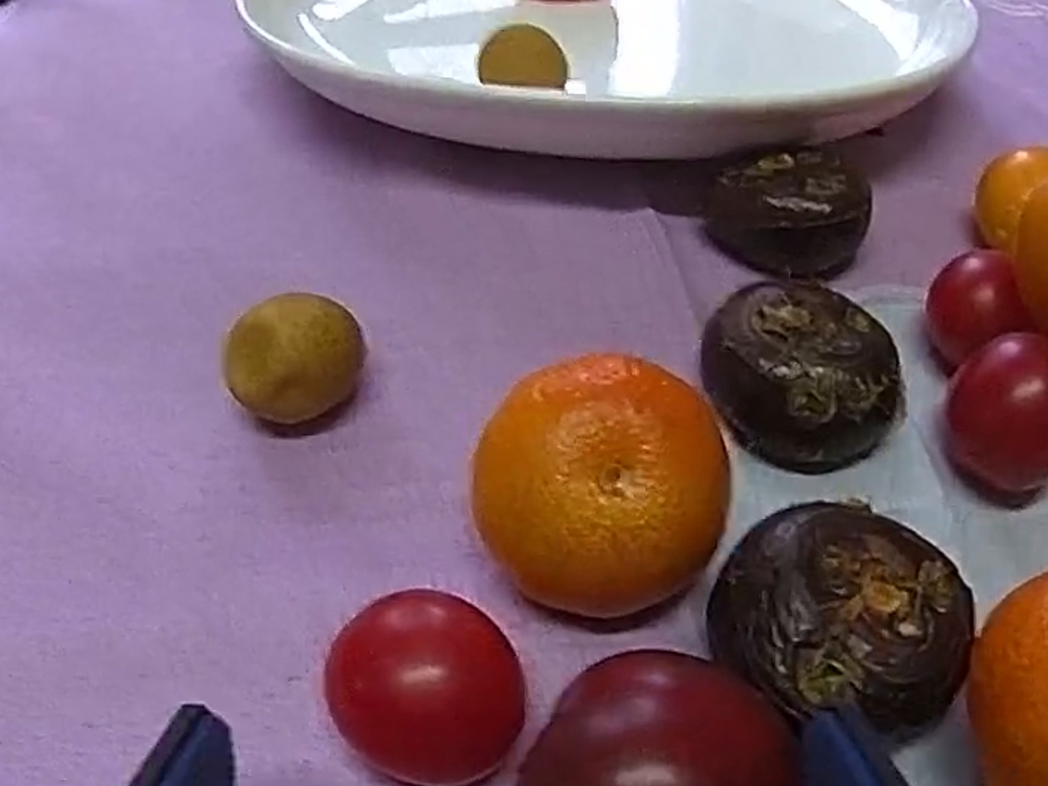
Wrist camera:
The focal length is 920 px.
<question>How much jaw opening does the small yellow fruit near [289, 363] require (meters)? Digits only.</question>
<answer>0.029</answer>
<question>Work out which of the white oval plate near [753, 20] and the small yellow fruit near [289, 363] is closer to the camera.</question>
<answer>small yellow fruit</answer>
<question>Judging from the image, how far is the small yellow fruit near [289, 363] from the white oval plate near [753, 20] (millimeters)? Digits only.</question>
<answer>237</answer>
